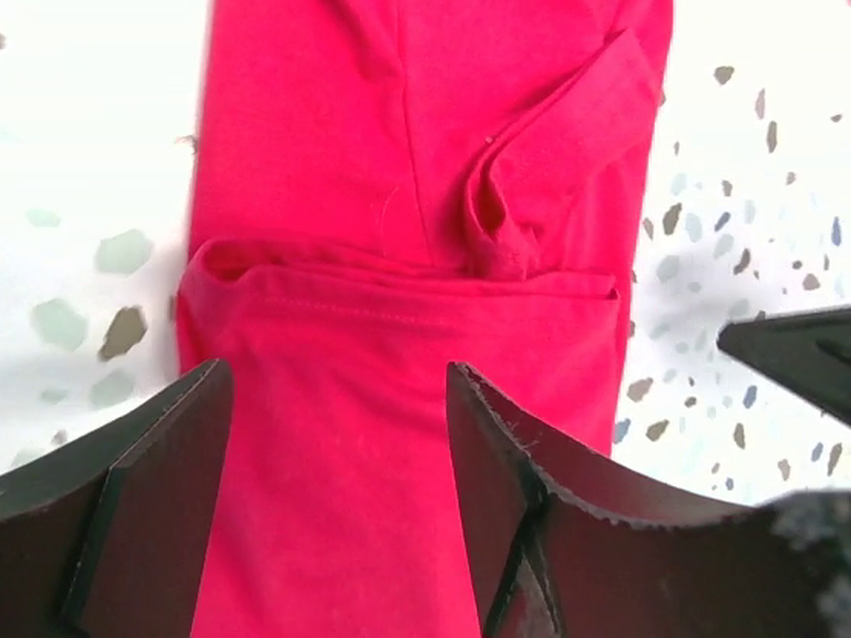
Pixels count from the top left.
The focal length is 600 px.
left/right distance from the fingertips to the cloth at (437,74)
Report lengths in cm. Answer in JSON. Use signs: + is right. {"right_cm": 3.7}
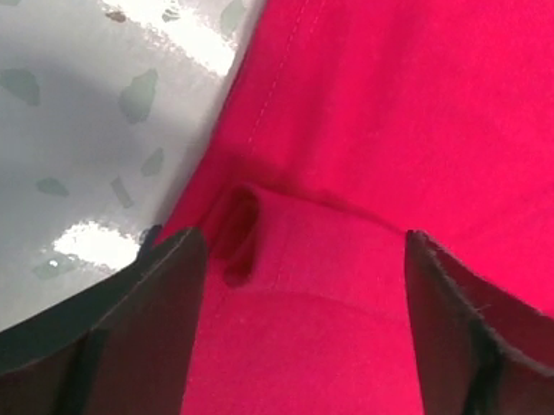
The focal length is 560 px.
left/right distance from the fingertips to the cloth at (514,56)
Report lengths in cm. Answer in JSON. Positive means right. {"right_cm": 8.5}
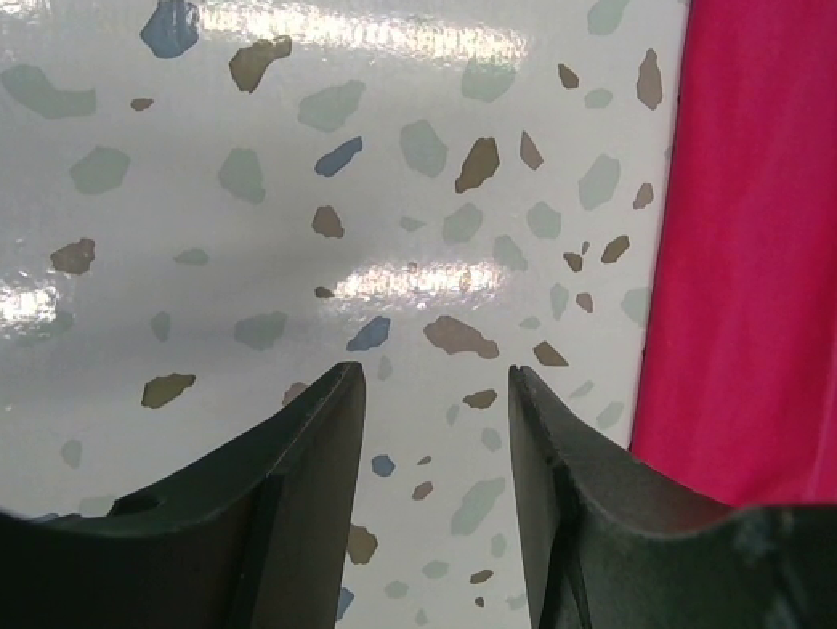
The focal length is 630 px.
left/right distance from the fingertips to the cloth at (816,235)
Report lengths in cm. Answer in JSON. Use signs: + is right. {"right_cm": 16.5}
